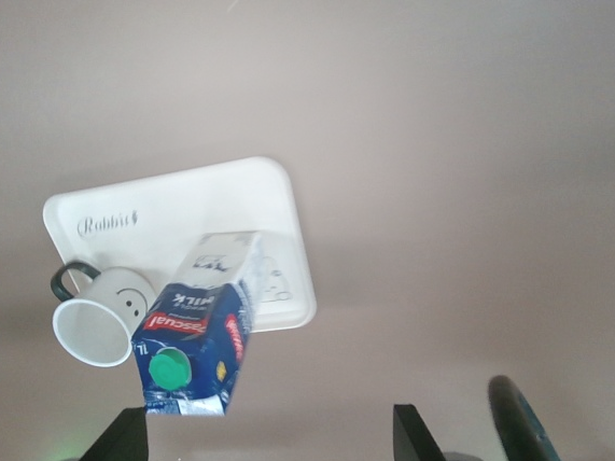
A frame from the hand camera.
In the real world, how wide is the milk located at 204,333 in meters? roughly 0.093 m
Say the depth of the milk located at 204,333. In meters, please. The depth is 0.322 m.
